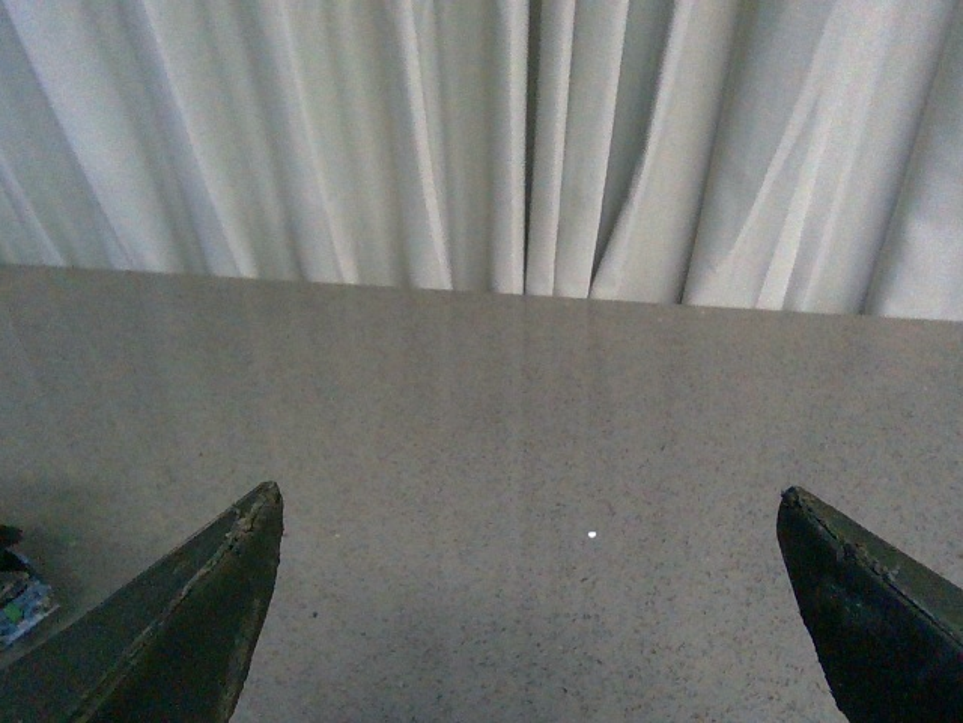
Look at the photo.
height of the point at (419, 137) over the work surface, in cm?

Relative to the work surface, the height of the point at (419, 137) is 18 cm.

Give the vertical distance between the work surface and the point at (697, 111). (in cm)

Relative to the work surface, the height of the point at (697, 111) is 20 cm.

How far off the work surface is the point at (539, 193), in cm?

The point at (539, 193) is 13 cm above the work surface.

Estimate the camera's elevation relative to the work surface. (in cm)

The camera is 31 cm above the work surface.

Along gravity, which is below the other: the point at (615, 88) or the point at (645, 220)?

The one that's lower is the point at (645, 220).

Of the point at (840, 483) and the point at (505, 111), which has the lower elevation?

The one that's lower is the point at (840, 483).

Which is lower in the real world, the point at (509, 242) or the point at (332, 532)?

The one that's lower is the point at (332, 532).

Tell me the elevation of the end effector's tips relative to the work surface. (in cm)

The tool tip's height over the work surface is 24 cm.

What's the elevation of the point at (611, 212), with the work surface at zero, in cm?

Relative to the work surface, the height of the point at (611, 212) is 10 cm.

